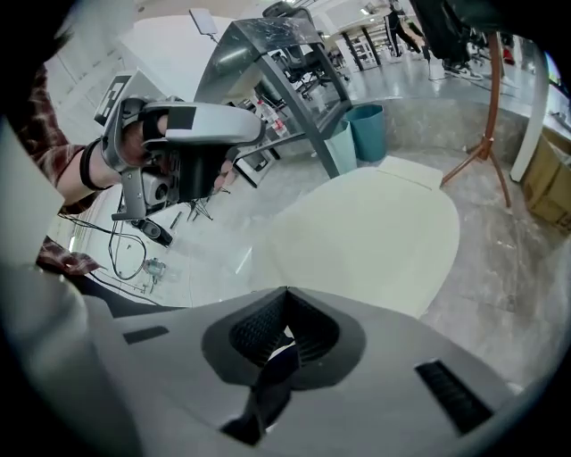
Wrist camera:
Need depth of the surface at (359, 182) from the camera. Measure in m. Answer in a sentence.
I'd say 0.201 m.
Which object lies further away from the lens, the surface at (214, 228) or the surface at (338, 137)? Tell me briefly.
The surface at (214, 228), I'd say.
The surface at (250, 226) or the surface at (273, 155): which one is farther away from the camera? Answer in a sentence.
The surface at (273, 155) is more distant.
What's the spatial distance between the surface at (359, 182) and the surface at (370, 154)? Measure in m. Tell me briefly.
About 0.692 m, straight-line.
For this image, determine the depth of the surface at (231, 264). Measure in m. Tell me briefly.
Approximately 1.001 m.
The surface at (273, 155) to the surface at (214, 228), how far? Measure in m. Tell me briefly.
roughly 1.111 m
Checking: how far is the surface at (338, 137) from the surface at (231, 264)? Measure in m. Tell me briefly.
About 1.093 m, straight-line.
